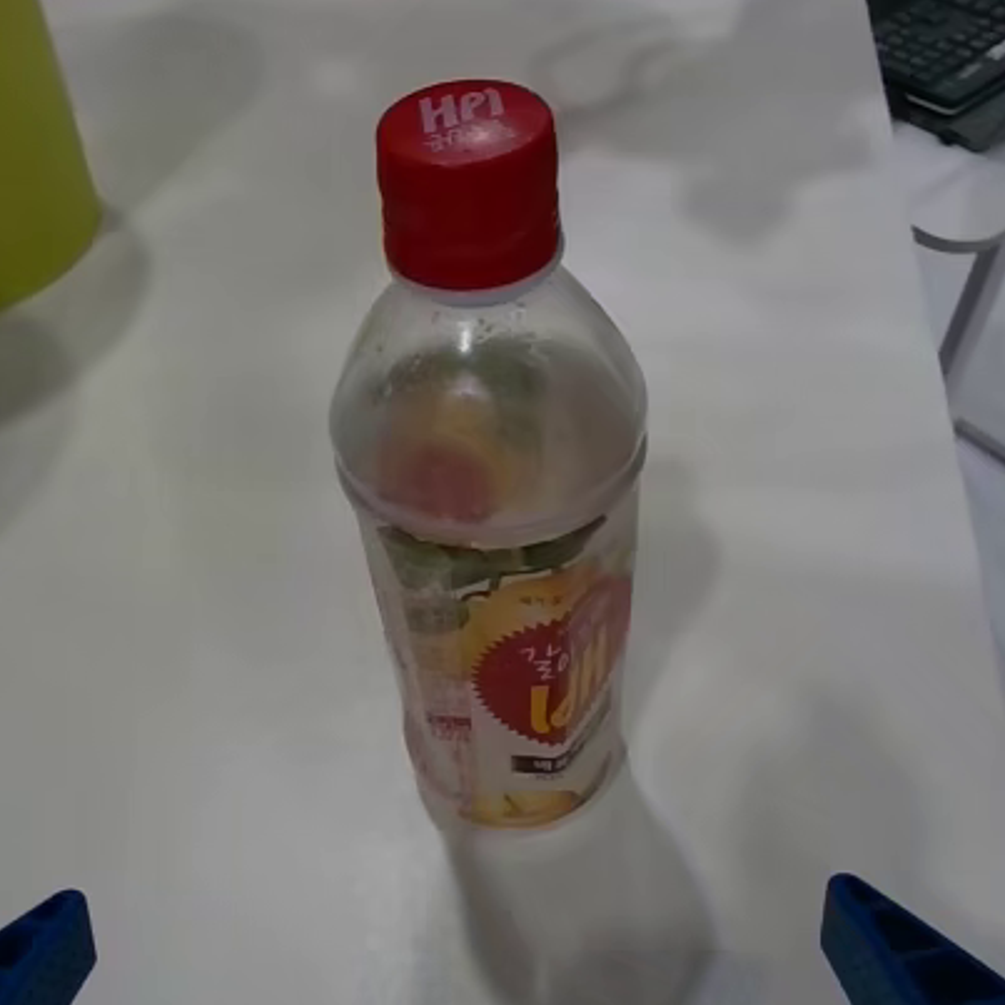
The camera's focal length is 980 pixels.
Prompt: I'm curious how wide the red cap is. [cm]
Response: roughly 2.9 cm

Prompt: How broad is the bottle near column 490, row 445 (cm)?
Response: roughly 6.4 cm

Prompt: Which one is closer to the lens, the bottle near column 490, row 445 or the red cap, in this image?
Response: the red cap

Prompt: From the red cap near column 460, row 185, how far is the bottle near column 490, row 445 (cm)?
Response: roughly 4.8 cm

